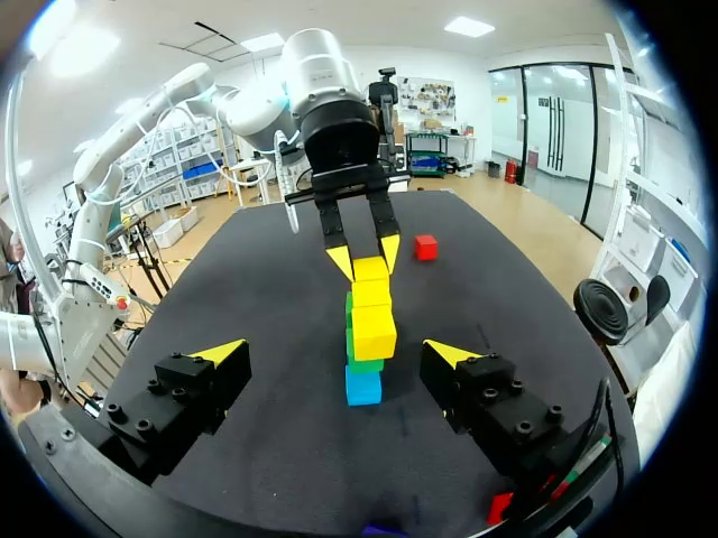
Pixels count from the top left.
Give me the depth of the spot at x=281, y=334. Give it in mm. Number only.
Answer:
273
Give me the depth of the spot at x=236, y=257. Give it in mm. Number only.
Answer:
439
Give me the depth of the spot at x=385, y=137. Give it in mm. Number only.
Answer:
2225
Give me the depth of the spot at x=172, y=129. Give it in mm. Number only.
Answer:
3075
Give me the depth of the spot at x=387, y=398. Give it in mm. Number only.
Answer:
194
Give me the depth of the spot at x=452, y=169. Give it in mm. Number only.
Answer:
3732
